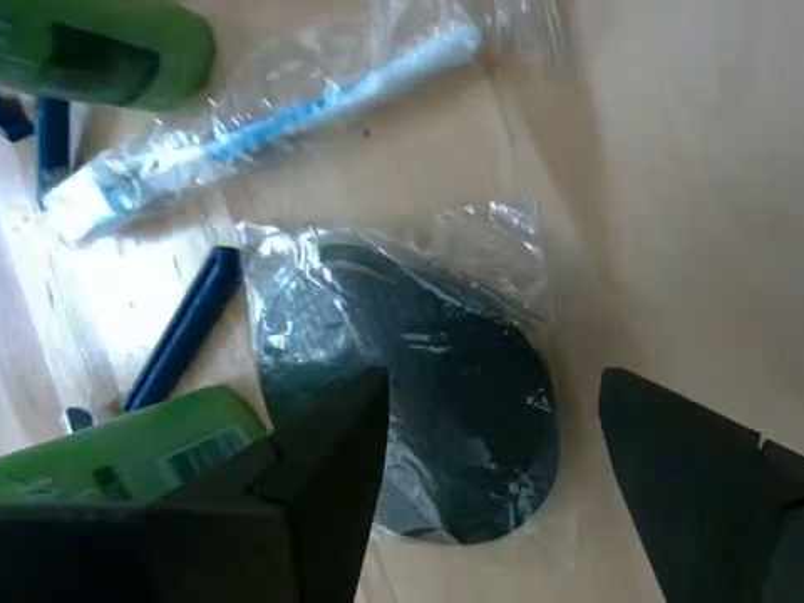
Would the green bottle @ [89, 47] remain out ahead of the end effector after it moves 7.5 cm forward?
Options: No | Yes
No
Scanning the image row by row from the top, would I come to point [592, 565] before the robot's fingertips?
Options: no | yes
no
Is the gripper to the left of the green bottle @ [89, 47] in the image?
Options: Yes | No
No
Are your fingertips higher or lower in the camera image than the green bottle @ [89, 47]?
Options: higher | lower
lower
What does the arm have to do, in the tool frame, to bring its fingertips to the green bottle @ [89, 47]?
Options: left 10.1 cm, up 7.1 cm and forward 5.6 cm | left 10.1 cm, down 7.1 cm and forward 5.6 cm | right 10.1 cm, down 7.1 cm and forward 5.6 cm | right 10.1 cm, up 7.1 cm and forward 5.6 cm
left 10.1 cm, up 7.1 cm and forward 5.6 cm
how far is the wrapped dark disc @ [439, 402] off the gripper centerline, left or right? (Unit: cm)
left 1.1 cm
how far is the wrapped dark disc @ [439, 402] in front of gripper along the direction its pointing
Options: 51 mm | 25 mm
25 mm
